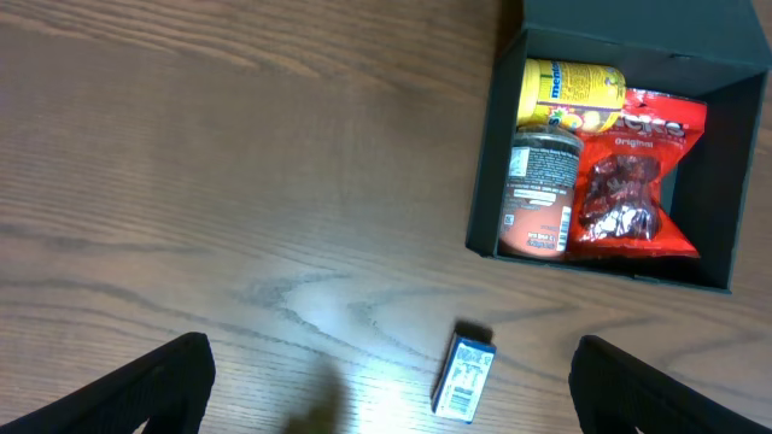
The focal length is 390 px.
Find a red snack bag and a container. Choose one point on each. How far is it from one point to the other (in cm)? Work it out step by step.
Red snack bag: at (623, 227), depth: about 33.5 cm
Container: at (548, 148), depth: about 30.9 cm
Difference in the image plane: about 9.8 cm
Depth difference = 33.5 - 30.9 = 2.6 cm
Straight-line distance = sqrt(difference in the image plane^2 + depth difference^2) = sqrt(9.8^2 + 2.6^2) = 10.1 cm
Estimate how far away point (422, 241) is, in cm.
38.1
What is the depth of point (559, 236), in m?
0.313
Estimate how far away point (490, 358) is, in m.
0.362
